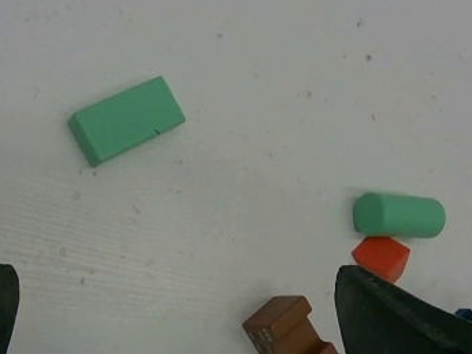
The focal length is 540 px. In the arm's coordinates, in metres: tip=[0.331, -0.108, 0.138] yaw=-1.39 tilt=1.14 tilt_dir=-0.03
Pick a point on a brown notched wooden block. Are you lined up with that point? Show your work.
Brown notched wooden block: at (279, 330)
Going straight down, the gripper lands at: (62, 325)
Error right in the image ≈ 0.115 m
Error up in the image ≈ -0.001 m
Image right, in the arm's axes = (cos(yaw), sin(yaw)) = (cos(-1.39), sin(-1.39)) = (0.180, -0.984)
Image up, in the arm's axes = (-sin(yaw), cos(yaw)) = (0.984, 0.180)
Move = error right × image right + error up × image up = 0.115 × (0.180, -0.984) + (-0.001) × (0.984, 0.180) = (0.020, -0.113) m
Target = tip + move = (0.331, -0.108) + (0.020, -0.113) = (0.351, -0.221) m
Length of the move = √(0.020² + (-0.113)²) = 0.115 m
Lined up (within 0.02 m)? 0.115 ≥ 0.02, so no
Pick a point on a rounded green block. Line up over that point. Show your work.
Rounded green block: at (401, 216)
Going straight down, the gripper lands at: (62, 325)
Error right in the image ≈ 0.212 m
Error up in the image ≈ 0.074 m
Image right, in the arm's axes = (cos(yaw), sin(yaw)) = (cos(-1.39), sin(-1.39)) = (0.180, -0.984)
Image up, in the arm's axes = (-sin(yaw), cos(yaw)) = (0.984, 0.180)
Move = error right × image right + error up × image up = 0.212 × (0.180, -0.984) + 0.074 × (0.984, 0.180) = (0.111, -0.195) m
Target = tip + move = (0.331, -0.108) + (0.111, -0.195) = (0.442, -0.303) m
Length of the move = √(0.111² + (-0.195)²) = 0.224 m
Lined up already (within 0.02 m)? 0.224 ≥ 0.02, so no
